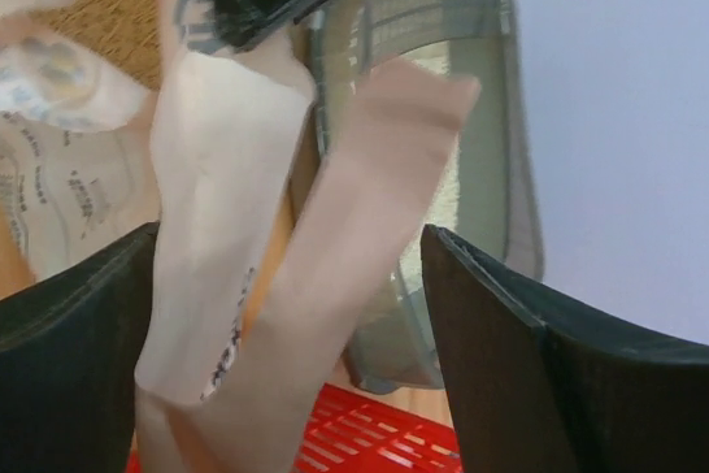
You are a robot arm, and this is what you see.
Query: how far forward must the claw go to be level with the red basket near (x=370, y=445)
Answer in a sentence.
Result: To be level with the red basket near (x=370, y=445), the gripper must still advance 2.0cm.
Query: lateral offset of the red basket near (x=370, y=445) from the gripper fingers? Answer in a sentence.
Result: The side-to-side move that centers the gripper on the red basket near (x=370, y=445) is 5.7cm to the right.
